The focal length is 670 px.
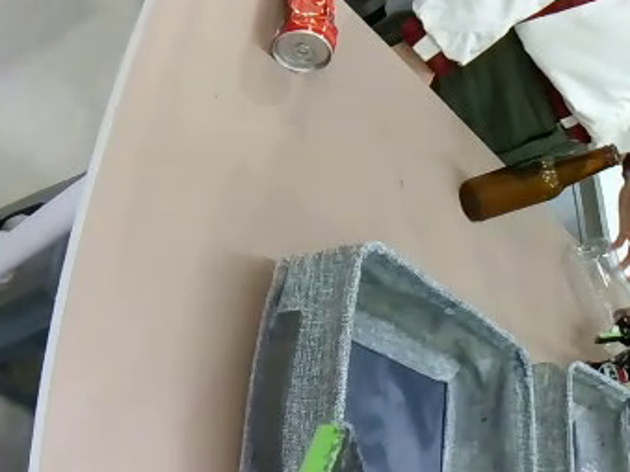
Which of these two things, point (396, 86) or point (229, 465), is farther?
point (396, 86)

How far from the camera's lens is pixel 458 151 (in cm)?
83.6

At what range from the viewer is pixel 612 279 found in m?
1.26

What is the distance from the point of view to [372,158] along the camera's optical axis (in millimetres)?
668

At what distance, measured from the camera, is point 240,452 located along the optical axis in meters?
0.44

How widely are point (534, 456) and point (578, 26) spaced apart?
0.57m

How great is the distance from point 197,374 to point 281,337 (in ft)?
0.20

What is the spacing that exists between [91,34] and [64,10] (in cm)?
9.1

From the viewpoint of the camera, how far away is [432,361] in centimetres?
60.4

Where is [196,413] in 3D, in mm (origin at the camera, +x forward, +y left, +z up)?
(423, 79, -113)

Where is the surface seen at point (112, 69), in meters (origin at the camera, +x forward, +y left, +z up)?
(1.505, 0.481, 0.384)

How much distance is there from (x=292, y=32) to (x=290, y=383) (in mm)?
293

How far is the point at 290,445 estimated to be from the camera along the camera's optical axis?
406mm

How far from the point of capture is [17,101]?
1.29 m

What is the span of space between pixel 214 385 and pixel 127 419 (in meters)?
0.07

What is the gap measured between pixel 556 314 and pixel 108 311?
765 millimetres

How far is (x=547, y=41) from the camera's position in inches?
33.87

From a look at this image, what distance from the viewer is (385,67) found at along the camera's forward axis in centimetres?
73.9

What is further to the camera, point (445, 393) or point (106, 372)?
point (445, 393)

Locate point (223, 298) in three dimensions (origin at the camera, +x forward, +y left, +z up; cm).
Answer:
(46.9, 6.4, -4.3)

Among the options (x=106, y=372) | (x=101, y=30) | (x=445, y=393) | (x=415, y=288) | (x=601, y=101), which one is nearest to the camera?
(x=106, y=372)

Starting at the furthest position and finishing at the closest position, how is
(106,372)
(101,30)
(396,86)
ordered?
(101,30)
(396,86)
(106,372)

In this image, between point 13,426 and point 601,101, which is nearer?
point 601,101
